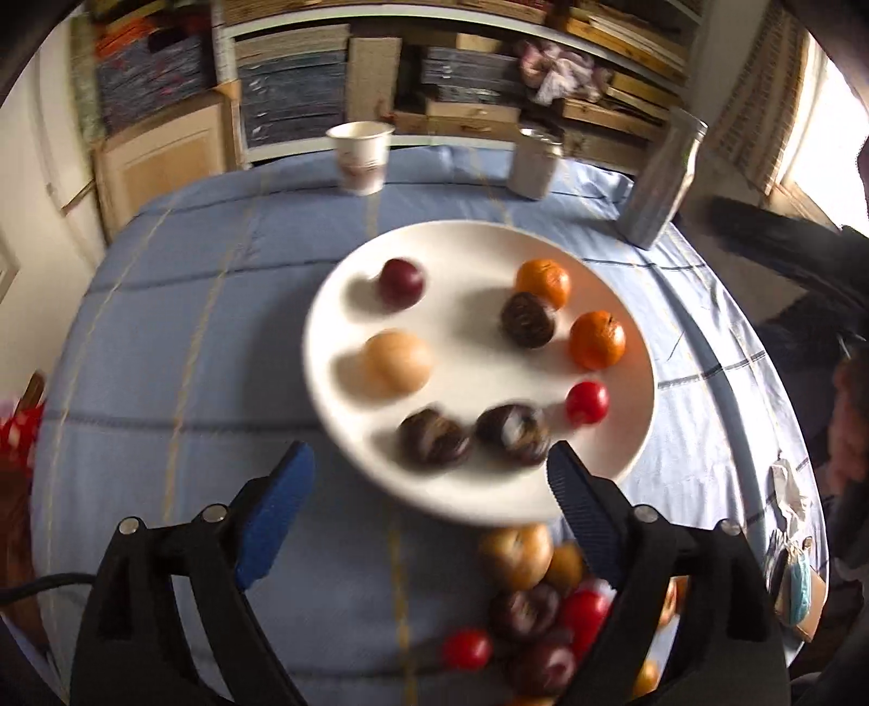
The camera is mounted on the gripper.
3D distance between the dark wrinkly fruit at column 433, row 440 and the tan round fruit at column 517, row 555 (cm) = 7.7
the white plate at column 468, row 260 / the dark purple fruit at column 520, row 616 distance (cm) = 27.7
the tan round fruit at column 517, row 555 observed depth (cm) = 14.6
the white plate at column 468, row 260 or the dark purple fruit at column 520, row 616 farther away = white plate
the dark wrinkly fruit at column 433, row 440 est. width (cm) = 4.0
